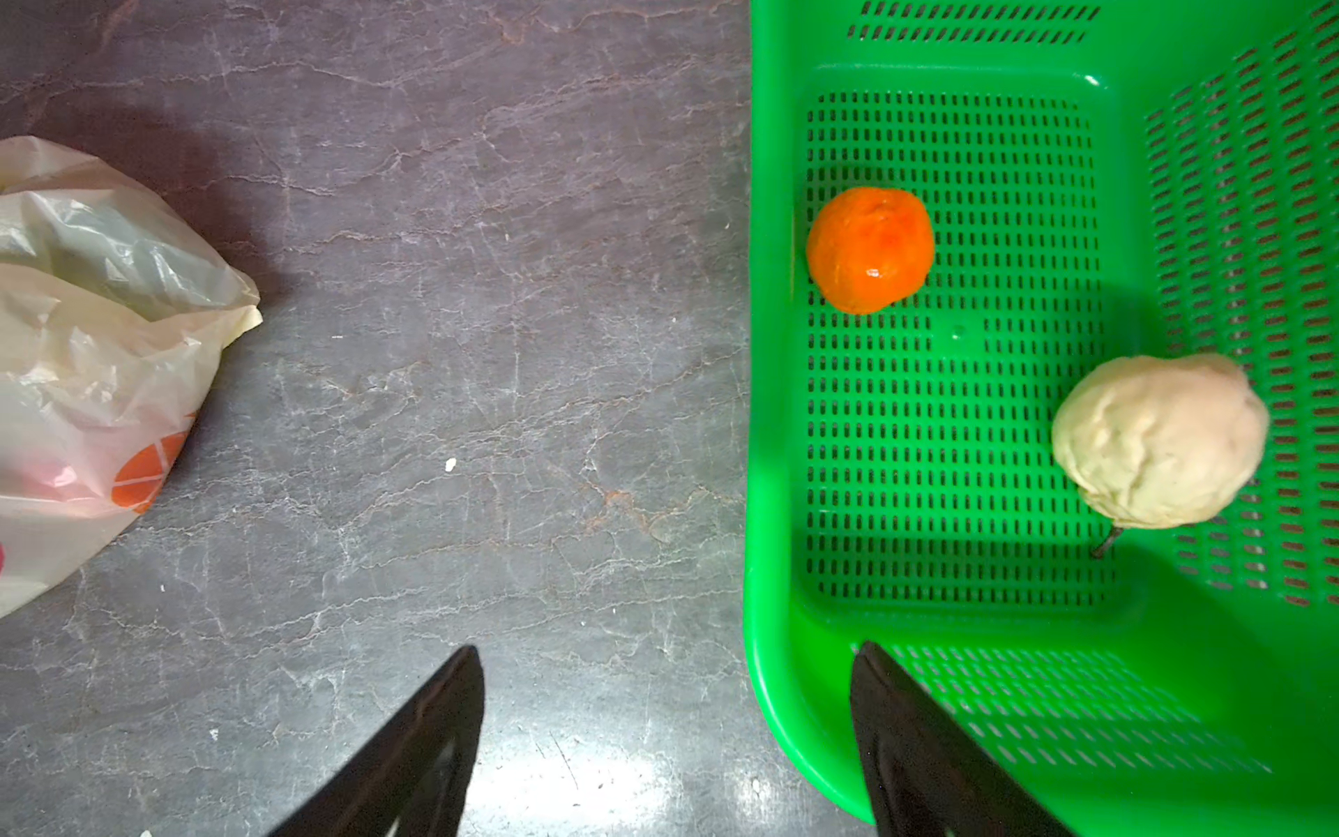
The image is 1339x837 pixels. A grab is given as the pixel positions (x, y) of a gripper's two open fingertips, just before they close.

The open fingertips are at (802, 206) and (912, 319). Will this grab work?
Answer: No

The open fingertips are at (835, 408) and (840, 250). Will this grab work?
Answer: No

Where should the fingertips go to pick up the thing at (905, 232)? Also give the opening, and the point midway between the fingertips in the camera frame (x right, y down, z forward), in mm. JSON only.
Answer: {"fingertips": [[863, 186], [884, 341]], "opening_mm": 82, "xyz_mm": [115, -74, 254]}

